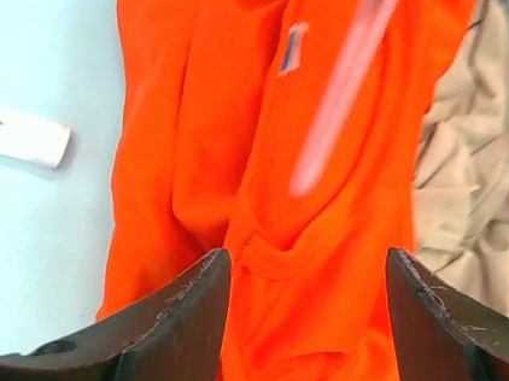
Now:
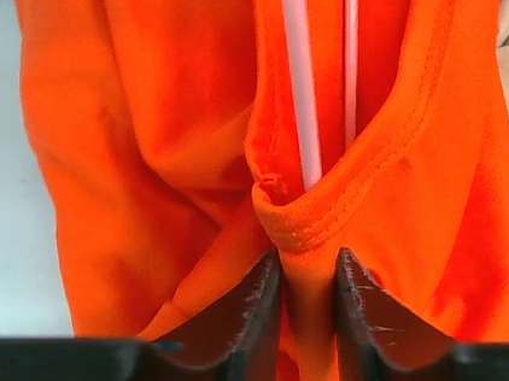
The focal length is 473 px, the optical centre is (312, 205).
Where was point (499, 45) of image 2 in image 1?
[416, 187]
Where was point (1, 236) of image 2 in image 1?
[61, 246]
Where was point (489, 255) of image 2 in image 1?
[385, 319]
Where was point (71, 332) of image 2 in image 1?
[88, 325]
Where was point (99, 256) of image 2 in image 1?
[136, 265]
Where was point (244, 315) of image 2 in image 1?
on the gripper
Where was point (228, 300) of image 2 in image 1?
on the gripper
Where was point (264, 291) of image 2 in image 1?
on the gripper
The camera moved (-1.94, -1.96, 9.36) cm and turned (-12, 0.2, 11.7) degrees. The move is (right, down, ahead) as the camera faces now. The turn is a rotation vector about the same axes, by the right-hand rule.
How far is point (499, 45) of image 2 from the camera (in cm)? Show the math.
In image 1: (416, 187)
Lens distortion: small
With the camera's turn undone = (416, 187) rotated by (12, -0.2, -11.7) degrees = (402, 65)
Shift in x = 402 - 499 = -97 px
Pixels from centre = 402 - 312 = 90 px
Depth = (focal length * move right - pixels from centre * move ahead) / shift = (473 * (-1.94) - 90 * 9.36) / (-97) = (-917.62 - 842.4) / (-97) = -1760.02 / (-97) = 18.1 cm
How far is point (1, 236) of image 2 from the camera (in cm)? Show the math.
In image 1: (61, 246)
Lens distortion: small
With the camera's turn undone = (61, 246) rotated by (12, -0.2, -11.7) degrees = (64, 197)
Shift in x = 64 - 1 = 63 px
Pixels from centre = 64 - 312 = -248 px
Depth = (focal length * move right - pixels from centre * move ahead) / shift = (473 * (-1.94) - (-248) * 9.36) / 63 = (-917.62 - (-2321.28)) / 63 = 1403.66 / 63 = 22.3 cm
